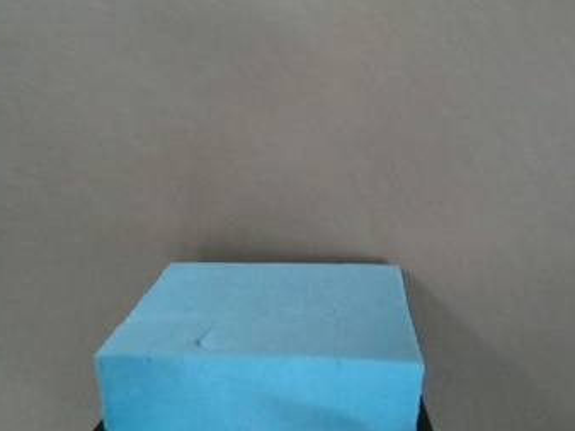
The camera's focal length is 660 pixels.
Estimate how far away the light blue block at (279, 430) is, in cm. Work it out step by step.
Physical size ~ 5.7 cm
Edges: (108, 430), (414, 430)
Size in pixels = 414 - 108 = 306 px
Distance from the camera = focal length * physical size / size in pixels = 660 * 5.7 / 306 = 12.3 cm
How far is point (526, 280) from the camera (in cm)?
17.8
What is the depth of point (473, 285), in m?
0.18
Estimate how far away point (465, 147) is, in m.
0.17
